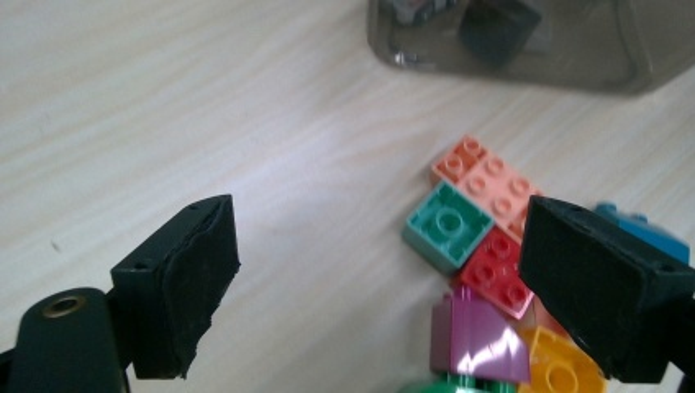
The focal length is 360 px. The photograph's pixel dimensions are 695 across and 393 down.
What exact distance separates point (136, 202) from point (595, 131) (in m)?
0.277

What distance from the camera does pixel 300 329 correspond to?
6.70 inches

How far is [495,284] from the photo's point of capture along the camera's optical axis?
16.3cm

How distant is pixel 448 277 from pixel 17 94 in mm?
281

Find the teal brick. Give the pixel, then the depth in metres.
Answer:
(446,225), 0.179 metres

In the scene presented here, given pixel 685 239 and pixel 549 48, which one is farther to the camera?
pixel 549 48

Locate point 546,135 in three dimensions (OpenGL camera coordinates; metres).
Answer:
(0.124, 0.039, -0.221)

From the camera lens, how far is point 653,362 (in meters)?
0.063

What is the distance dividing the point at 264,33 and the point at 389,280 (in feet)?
0.615

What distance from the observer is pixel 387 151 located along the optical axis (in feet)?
0.696

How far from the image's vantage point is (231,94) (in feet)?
0.739

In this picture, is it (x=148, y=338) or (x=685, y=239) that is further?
(x=685, y=239)

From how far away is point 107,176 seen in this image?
0.200 meters

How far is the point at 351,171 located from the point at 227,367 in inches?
4.65

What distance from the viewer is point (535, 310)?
0.582 ft

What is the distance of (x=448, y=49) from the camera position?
241mm

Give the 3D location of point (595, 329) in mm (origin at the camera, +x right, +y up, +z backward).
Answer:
(49, -26, -70)

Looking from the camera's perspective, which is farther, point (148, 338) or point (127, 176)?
point (127, 176)
